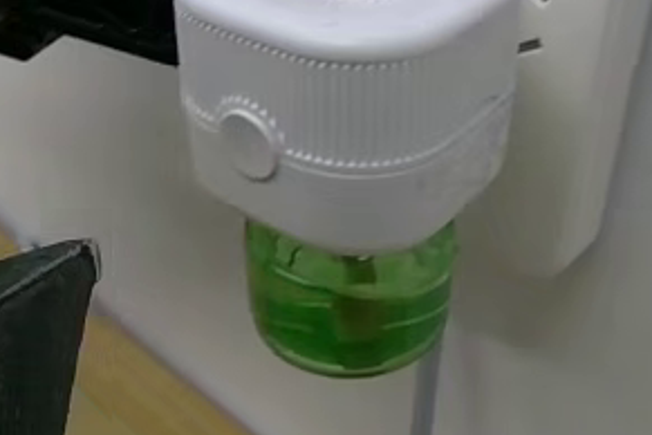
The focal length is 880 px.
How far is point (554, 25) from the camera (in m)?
0.177
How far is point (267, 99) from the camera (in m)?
0.144
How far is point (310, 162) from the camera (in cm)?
14.7
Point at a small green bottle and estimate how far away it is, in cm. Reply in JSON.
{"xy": [343, 317], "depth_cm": 17.7}
